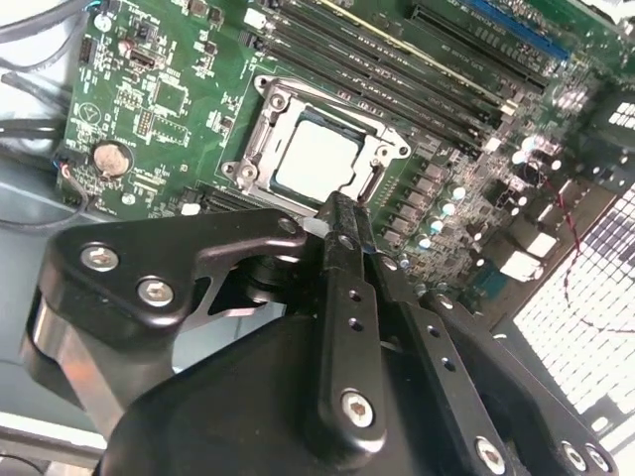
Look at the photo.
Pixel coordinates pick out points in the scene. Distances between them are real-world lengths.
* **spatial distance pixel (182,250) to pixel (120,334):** 2 centimetres
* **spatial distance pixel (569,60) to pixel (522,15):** 6 centimetres
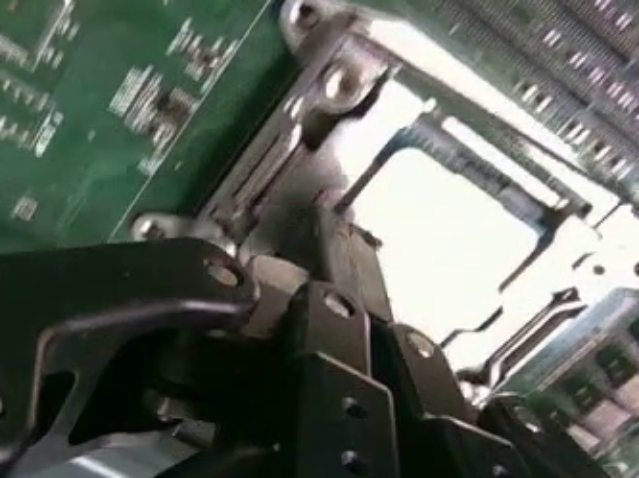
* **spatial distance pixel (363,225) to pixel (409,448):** 7 centimetres
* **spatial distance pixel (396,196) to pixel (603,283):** 5 centimetres
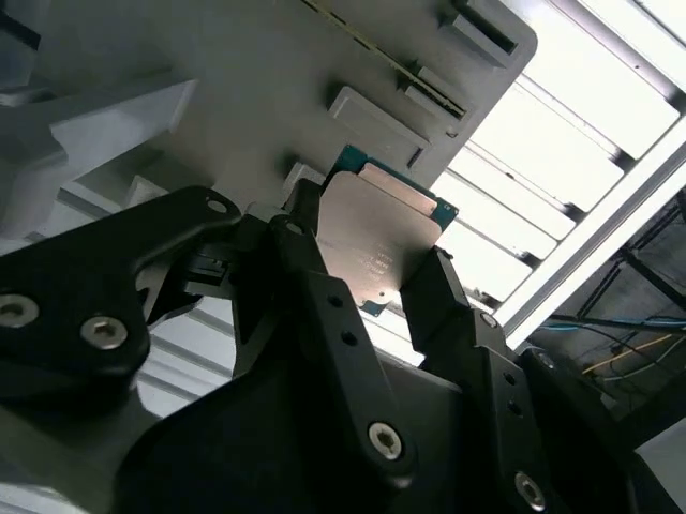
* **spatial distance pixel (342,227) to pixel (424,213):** 3 centimetres
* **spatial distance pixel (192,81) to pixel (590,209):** 25 centimetres
